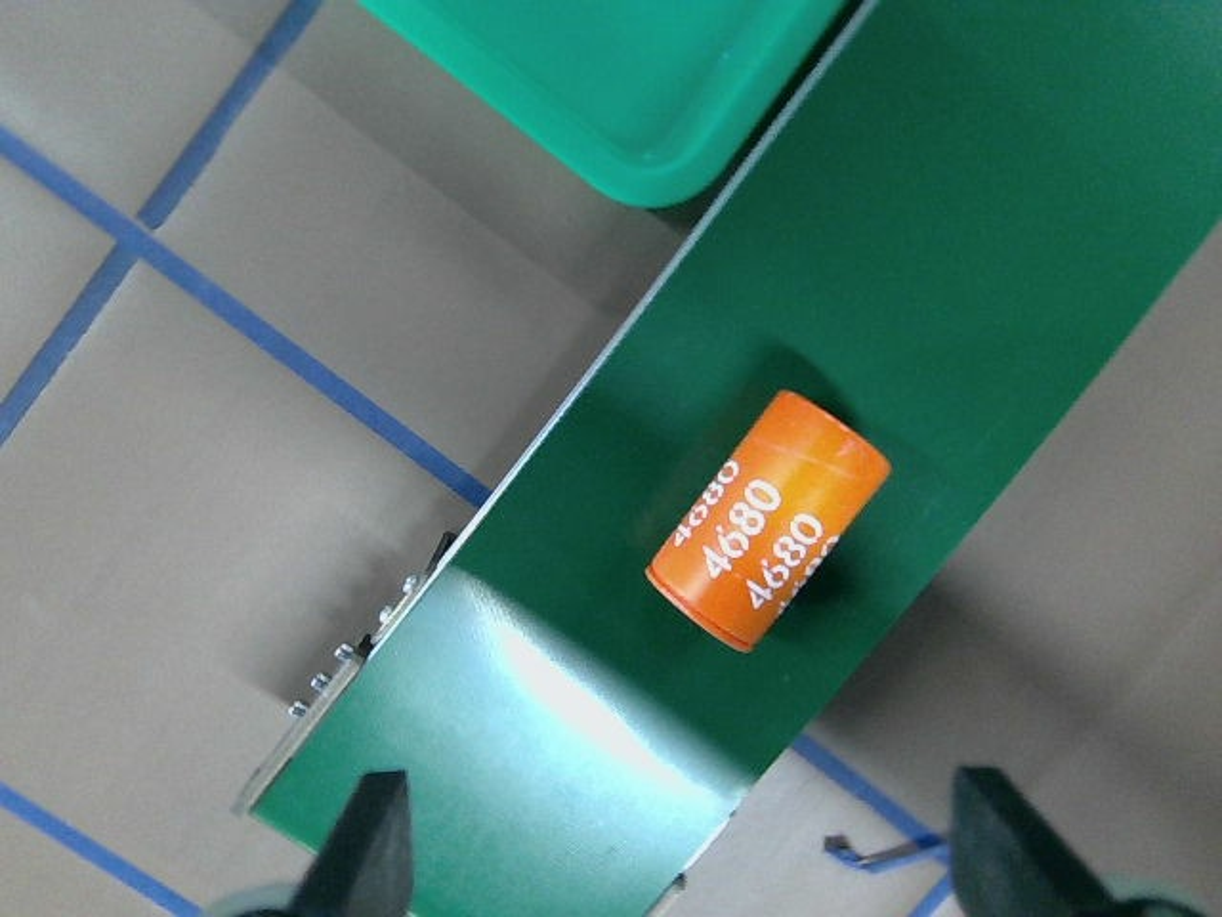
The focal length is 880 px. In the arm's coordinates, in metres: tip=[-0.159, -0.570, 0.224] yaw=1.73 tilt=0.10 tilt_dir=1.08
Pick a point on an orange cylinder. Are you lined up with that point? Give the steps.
Orange cylinder: at (799, 476)
Where the gripper would land: (615, 548)
Gap right in the picture ≈ 0.059 m
Gap up in the picture ≈ 0.030 m
Picture right, in the arm's axes = (cos(yaw), sin(yaw)) = (cos(1.73), sin(1.73)) = (-0.159, 0.987)
Picture up, in the arm's axes = (-sin(yaw), cos(yaw)) = (-0.987, -0.159)
Move = gap right × picture right + gap up × picture up = 0.059 × (-0.159, 0.987) + 0.030 × (-0.987, -0.159) = (-0.039, 0.053) m
Target = tip + move = (-0.159, -0.570) + (-0.039, 0.053) = (-0.198, -0.517) m
Distance to move = √((-0.039)² + 0.053²) = 0.066 m
Lined up (within 0.02 m)? 0.066 ≥ 0.02, so no
